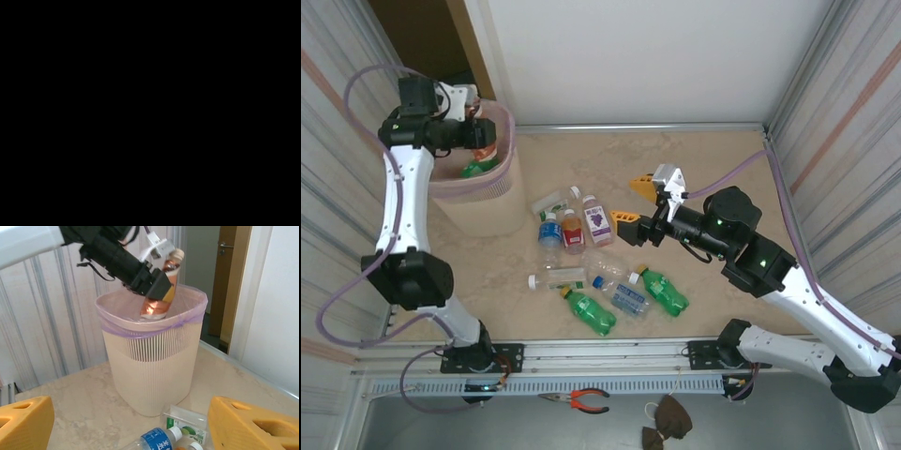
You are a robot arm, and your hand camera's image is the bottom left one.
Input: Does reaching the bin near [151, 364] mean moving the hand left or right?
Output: Right.
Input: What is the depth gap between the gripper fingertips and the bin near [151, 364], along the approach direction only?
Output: 32.2 centimetres.
